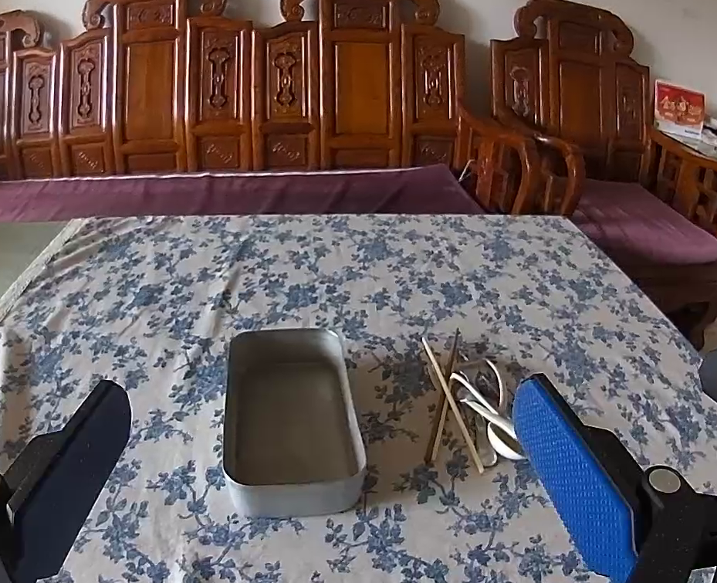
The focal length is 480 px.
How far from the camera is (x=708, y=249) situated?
3.666 ft

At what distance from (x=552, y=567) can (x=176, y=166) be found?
150.2 centimetres

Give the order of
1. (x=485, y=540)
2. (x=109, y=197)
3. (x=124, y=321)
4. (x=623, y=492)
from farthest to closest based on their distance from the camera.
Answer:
(x=109, y=197), (x=124, y=321), (x=485, y=540), (x=623, y=492)

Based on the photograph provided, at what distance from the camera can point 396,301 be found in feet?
2.251

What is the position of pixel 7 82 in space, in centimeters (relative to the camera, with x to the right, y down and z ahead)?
(-128.9, -74.8, 126.7)

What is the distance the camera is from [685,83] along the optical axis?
1528 millimetres

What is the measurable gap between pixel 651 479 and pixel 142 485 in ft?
1.442

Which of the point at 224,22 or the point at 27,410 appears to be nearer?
the point at 27,410

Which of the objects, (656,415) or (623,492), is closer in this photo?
(623,492)

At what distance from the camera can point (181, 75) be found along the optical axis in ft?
4.440

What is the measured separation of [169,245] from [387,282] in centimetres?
38.8

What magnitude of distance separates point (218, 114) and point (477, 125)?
0.816m

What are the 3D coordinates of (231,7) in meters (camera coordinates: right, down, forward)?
(-0.411, -0.934, 1.325)

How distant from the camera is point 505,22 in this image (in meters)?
1.424

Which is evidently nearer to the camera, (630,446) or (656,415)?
(630,446)

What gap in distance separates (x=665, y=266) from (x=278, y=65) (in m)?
1.318

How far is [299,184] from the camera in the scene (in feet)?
4.436

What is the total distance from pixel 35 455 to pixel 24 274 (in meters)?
0.789

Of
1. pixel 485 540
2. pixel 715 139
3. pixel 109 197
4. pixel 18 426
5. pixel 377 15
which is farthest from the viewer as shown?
pixel 715 139

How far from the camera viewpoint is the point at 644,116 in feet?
5.000

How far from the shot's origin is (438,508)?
0.403m

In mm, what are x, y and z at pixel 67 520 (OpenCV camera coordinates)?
(-58, 49, 76)

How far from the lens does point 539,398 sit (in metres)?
0.109
